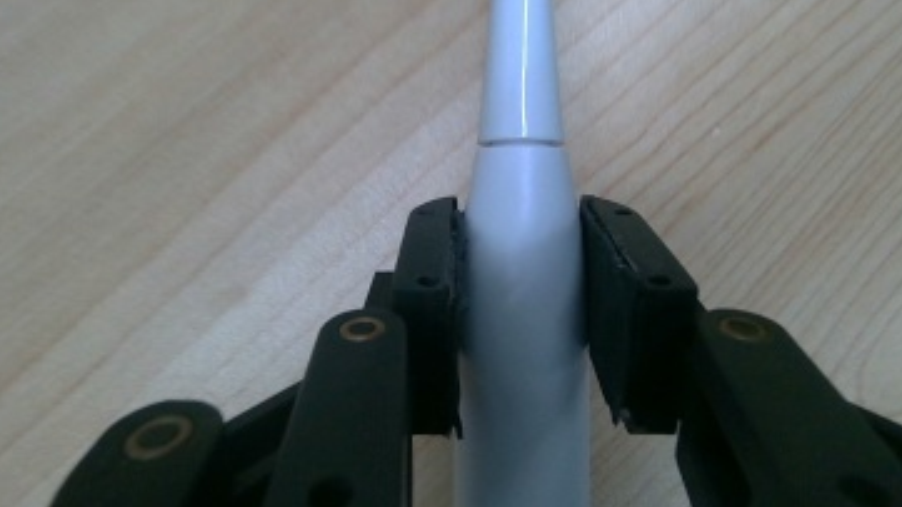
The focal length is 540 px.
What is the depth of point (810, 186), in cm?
11.9
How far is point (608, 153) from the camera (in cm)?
12.1
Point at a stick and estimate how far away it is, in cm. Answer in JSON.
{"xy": [520, 101], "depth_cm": 8.9}
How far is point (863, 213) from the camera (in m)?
0.119
